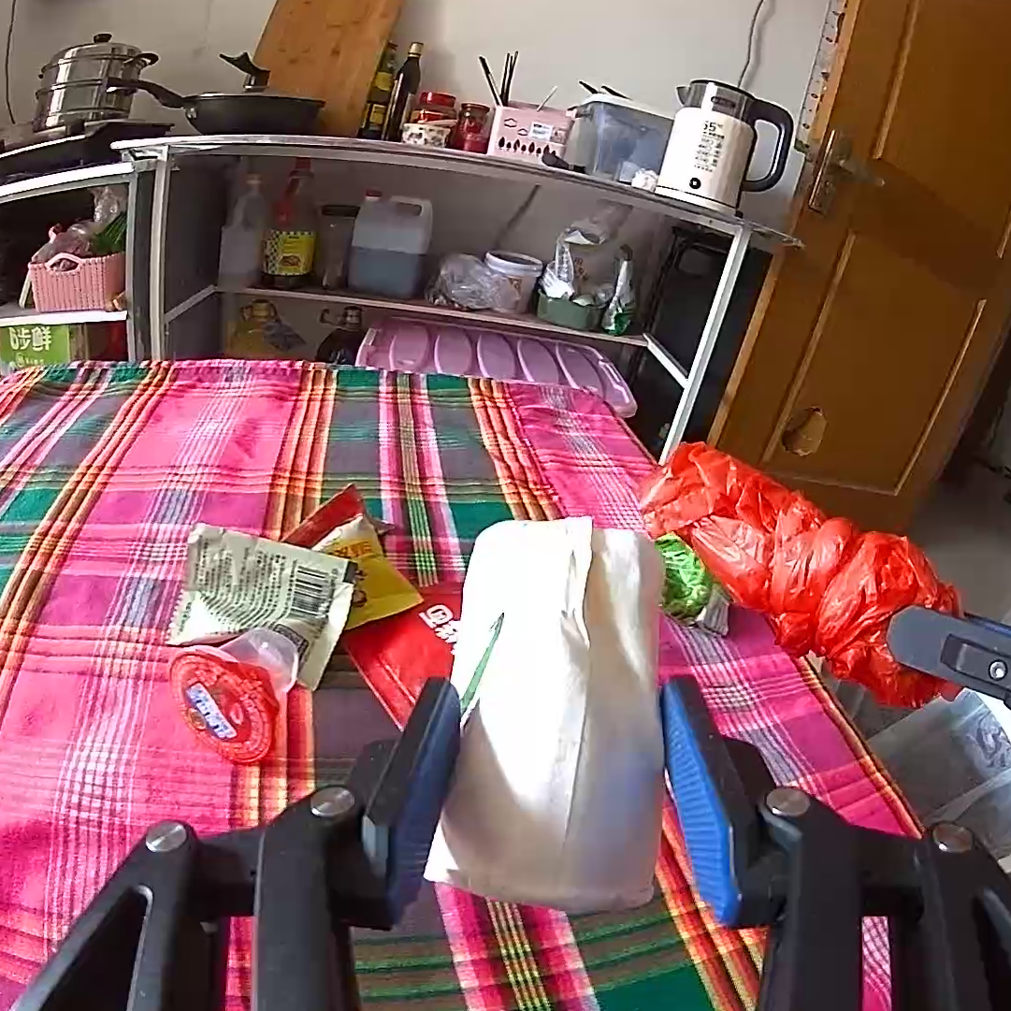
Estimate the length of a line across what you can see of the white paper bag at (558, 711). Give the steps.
True span ≈ 3.7 cm
Endpoints: (475, 701), (659, 725)
Apparent span = √((659 - 475)² + (725 - 701)²) = 186 px
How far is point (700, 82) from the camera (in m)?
0.72
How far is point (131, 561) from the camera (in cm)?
23.2
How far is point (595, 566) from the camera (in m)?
0.12
